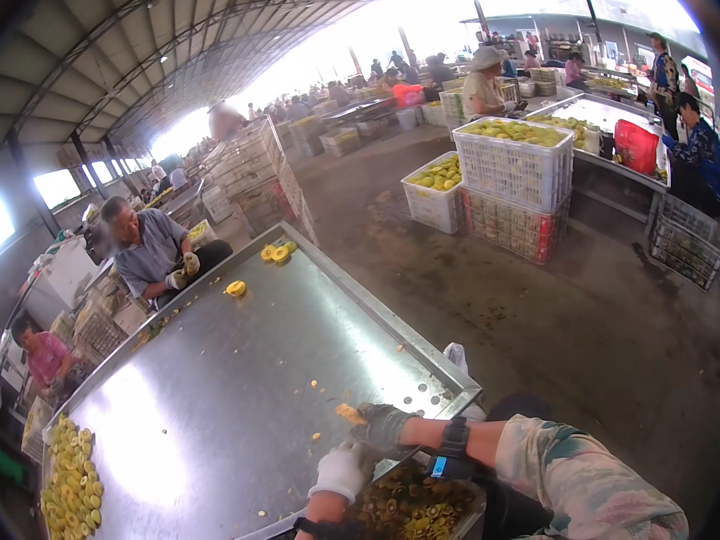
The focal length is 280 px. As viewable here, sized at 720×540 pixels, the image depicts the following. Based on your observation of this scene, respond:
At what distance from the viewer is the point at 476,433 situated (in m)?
0.315

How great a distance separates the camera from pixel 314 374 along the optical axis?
61.2 centimetres

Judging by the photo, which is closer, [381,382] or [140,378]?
[381,382]

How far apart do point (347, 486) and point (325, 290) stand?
23.26 inches

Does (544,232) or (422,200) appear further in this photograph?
(422,200)

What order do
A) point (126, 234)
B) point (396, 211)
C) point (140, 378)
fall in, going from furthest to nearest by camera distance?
point (396, 211) → point (126, 234) → point (140, 378)

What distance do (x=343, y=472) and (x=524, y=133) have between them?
3.924ft

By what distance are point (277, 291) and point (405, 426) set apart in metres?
0.663

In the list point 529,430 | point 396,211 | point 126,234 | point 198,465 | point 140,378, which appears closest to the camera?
point 529,430

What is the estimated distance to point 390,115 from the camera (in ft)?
8.370

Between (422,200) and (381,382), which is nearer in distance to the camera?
(381,382)

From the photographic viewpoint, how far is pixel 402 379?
54.4 centimetres

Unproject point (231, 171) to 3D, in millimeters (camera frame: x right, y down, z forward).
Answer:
(-661, -517, 1253)

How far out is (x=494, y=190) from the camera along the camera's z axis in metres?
1.047

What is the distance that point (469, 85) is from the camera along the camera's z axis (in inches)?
50.81

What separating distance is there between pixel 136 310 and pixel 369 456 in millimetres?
2331

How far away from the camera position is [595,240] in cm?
97.1

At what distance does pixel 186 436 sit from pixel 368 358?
1.850 ft

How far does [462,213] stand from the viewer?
1319 mm

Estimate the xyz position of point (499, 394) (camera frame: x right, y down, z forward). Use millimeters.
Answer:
(444, 390, 733)

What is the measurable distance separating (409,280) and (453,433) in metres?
0.946

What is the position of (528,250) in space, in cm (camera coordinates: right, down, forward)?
(76.2, -9.2, 108.3)

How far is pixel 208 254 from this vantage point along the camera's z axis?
4.034 ft
